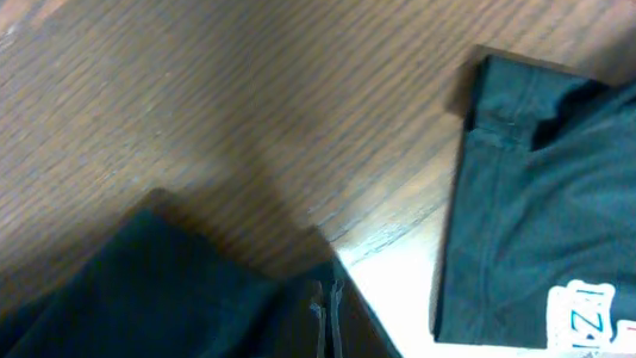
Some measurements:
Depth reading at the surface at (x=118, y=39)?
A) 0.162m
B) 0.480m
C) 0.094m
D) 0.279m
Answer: A) 0.162m
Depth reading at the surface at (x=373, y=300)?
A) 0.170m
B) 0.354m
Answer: A) 0.170m
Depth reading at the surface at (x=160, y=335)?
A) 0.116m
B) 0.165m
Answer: B) 0.165m
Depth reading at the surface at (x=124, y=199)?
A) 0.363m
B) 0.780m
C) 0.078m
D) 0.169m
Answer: D) 0.169m
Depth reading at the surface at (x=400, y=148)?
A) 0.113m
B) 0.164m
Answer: B) 0.164m
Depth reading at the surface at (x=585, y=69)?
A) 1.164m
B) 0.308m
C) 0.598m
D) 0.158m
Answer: D) 0.158m
